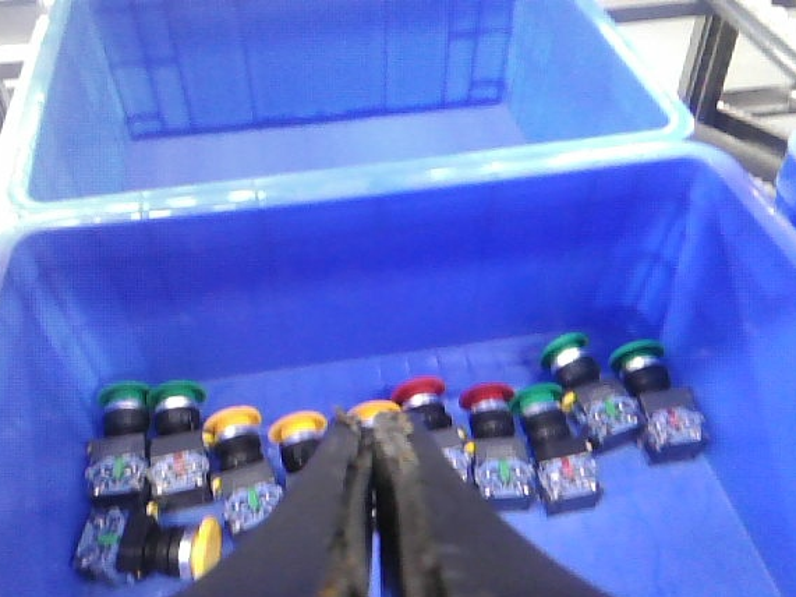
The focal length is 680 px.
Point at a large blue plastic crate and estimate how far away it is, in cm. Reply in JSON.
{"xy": [161, 105], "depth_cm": 69.1}
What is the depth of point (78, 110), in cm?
53.4
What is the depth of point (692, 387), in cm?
46.2
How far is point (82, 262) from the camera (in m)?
0.394
